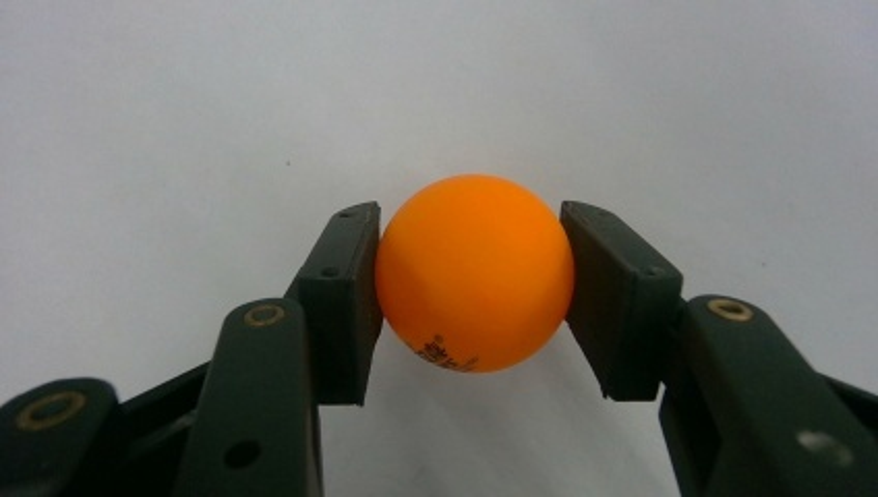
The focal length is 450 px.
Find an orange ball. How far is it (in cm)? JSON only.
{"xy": [473, 261], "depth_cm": 8.6}
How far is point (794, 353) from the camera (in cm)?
6.1
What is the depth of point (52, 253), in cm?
14.3
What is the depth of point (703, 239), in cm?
13.5
